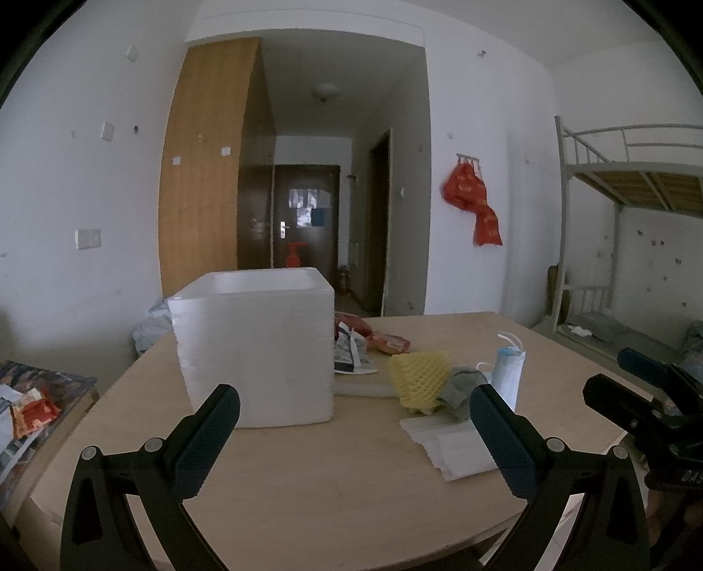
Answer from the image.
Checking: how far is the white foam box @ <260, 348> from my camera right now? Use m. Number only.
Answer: 0.256
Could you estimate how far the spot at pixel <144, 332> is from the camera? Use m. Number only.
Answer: 1.139
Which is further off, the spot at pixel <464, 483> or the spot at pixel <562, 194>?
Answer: spot at pixel <562, 194>
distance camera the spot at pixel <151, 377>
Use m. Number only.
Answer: 0.350
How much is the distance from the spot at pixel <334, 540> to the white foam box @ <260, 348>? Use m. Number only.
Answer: 0.191
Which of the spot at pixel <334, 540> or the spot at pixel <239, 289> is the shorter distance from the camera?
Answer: spot at pixel <334, 540>
